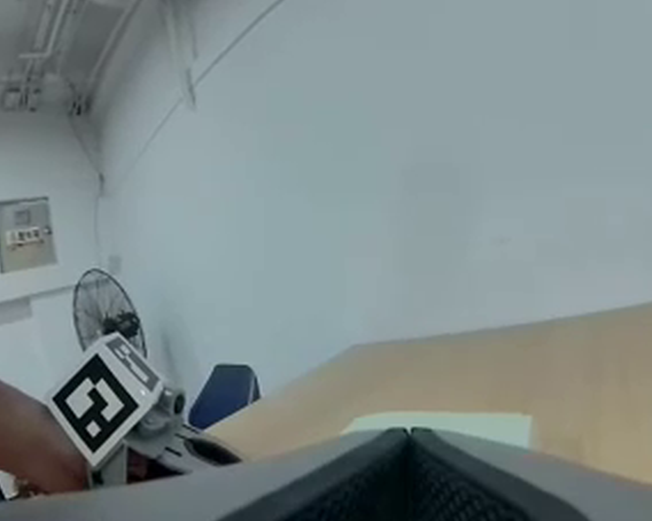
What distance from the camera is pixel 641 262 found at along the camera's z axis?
58.6cm

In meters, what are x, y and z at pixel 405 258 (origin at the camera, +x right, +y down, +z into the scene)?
(0.237, -0.007, 1.031)

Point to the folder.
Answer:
(446, 425)

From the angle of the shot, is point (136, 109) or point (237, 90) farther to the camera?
point (136, 109)

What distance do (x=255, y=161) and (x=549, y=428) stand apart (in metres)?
1.388

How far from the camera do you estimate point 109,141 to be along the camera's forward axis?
2.693 metres

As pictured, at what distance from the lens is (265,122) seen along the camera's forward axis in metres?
1.387

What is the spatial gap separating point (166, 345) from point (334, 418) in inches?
83.40

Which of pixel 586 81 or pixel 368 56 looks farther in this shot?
pixel 368 56

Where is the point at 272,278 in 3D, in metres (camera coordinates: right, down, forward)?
(-0.226, 0.076, 1.482)

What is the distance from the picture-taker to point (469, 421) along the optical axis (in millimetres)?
363

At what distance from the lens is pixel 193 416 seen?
1.198 metres

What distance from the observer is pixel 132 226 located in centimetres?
250.3

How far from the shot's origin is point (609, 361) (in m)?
0.435

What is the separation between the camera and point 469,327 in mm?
915

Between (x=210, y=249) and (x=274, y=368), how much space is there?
676 millimetres

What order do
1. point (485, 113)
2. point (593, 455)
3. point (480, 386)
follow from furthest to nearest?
1. point (485, 113)
2. point (480, 386)
3. point (593, 455)

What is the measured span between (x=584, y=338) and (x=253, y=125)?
1.404 m
